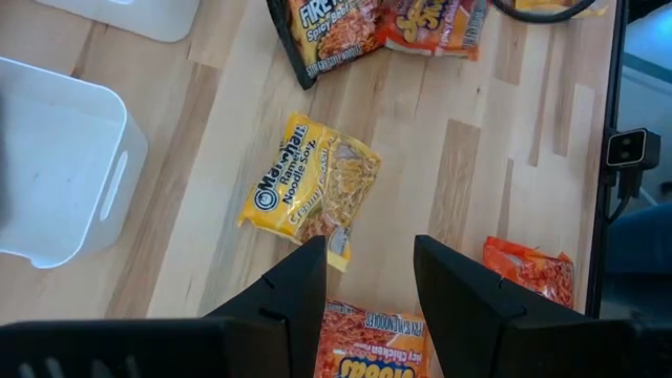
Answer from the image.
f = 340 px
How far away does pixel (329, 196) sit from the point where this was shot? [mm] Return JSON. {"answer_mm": 330}
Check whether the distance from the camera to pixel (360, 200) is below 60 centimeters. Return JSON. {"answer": true}
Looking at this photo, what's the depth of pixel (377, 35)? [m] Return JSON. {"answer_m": 0.388}
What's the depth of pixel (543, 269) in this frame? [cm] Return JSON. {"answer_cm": 37.1}
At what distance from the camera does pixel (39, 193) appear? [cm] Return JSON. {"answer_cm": 30.8}
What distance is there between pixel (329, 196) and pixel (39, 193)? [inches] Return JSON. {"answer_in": 10.5}
